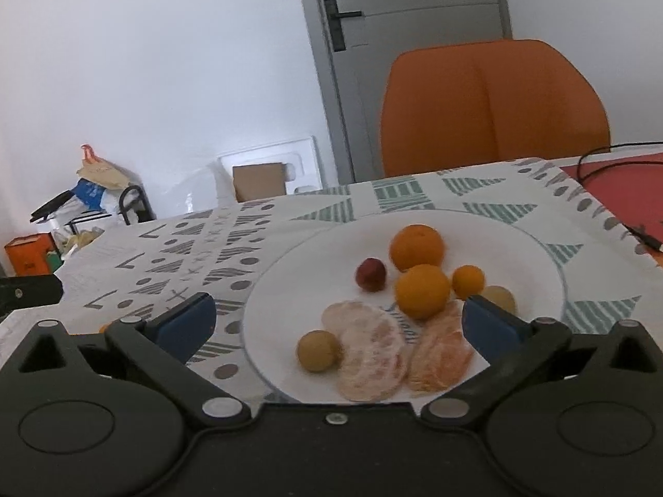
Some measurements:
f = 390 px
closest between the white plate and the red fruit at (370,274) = white plate
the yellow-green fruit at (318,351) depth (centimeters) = 22
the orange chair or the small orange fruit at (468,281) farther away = orange chair
